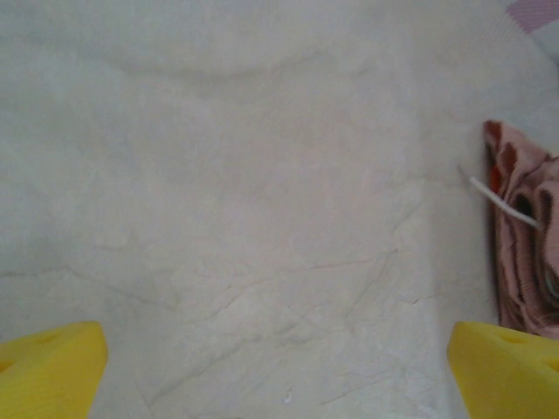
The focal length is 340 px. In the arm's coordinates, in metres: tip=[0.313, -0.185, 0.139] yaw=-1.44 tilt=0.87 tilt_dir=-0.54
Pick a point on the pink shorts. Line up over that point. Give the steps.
Pink shorts: at (525, 253)
Spot straight below the gripper: (147, 308)
Error right in the picture ≈ 0.399 m
Error up in the picture ≈ 0.037 m
Picture right, in the arm's axes = (cos(yaw), sin(yaw)) = (cos(-1.44), sin(-1.44)) = (0.130, -0.991)
Picture up, in the arm's axes = (-sin(yaw), cos(yaw)) = (0.991, 0.130)
Move = error right * picture right + error up * picture up = 0.399 * (0.130, -0.991) + 0.037 * (0.991, 0.130) = (0.089, -0.391) m
New position = tip + move = (0.313, -0.185) + (0.089, -0.391) = (0.402, -0.576) m
Length of the move = sqrt(0.089^2 + (-0.391)^2) = 0.401 m
Already lined up (within 0.02 m)? 0.401 >= 0.02, so no
